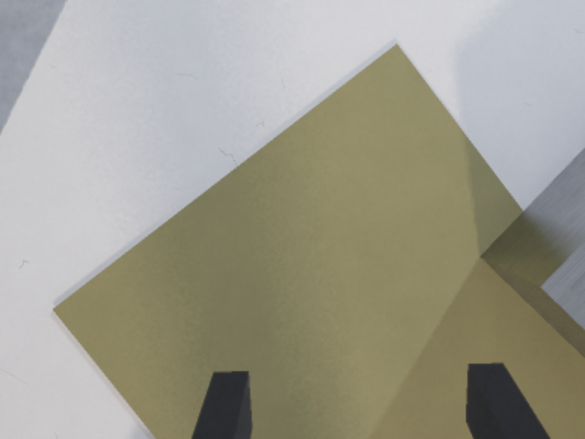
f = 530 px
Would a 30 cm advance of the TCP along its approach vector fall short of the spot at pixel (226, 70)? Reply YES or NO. NO.
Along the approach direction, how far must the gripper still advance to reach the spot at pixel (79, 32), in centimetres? Roughly 16.4 cm.
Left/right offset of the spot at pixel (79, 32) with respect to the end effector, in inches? 5.5 in to the left.
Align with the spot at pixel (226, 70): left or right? Left.
